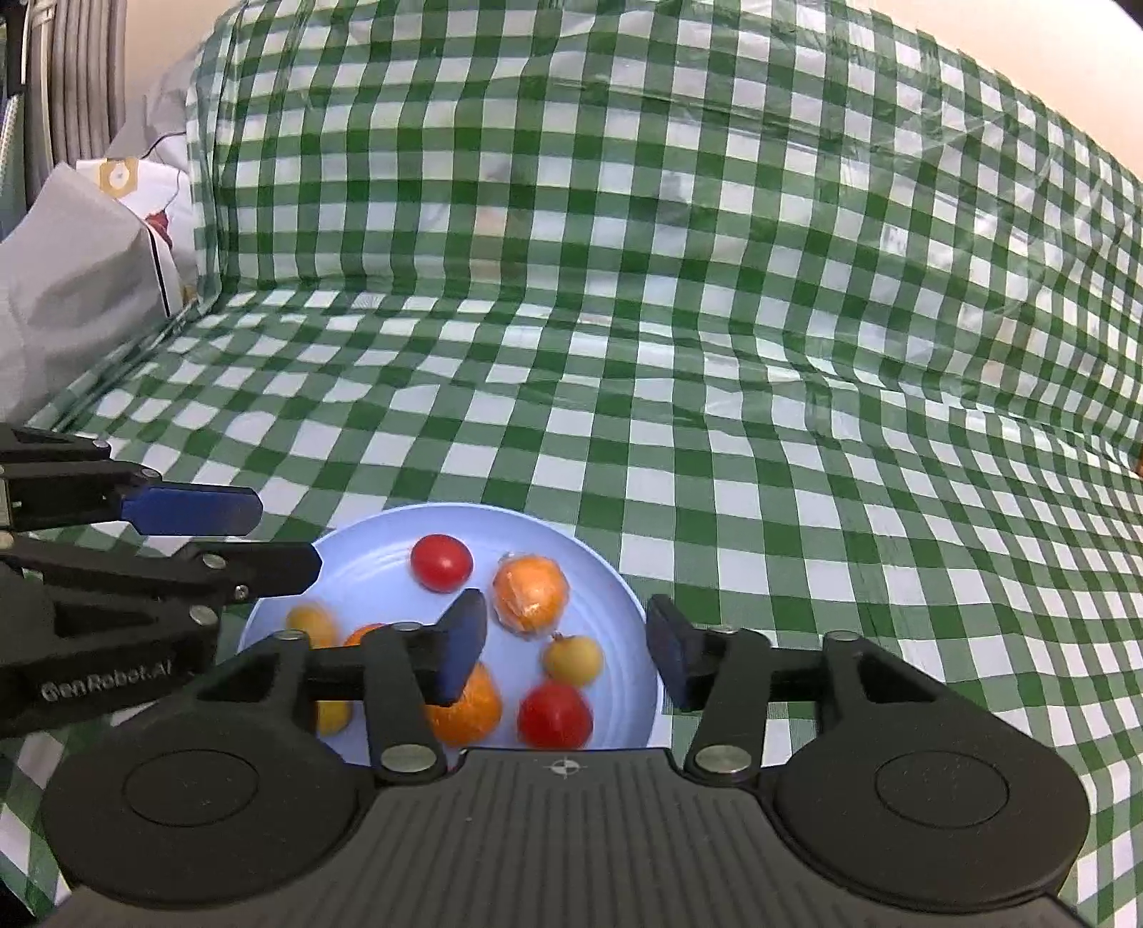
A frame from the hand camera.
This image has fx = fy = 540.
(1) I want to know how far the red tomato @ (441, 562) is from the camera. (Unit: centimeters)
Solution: 27 cm
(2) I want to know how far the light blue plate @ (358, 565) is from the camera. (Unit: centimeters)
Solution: 28 cm
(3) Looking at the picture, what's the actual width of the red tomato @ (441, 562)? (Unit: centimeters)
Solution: 4 cm
